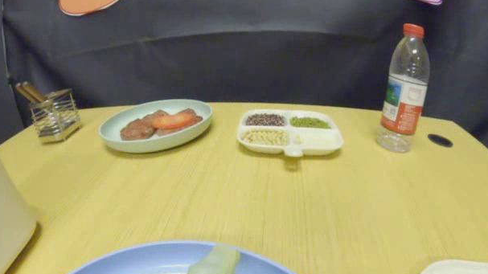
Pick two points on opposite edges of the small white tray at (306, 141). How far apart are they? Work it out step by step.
Actual size ≈ 17.0 cm
Edge pixels: (237, 131), (341, 135)
Apparent size = sqrt((341 - 237)^2 + (135 - 131)^2) = 104 px
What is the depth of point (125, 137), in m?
0.416
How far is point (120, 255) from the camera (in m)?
0.181
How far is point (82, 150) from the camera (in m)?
0.419
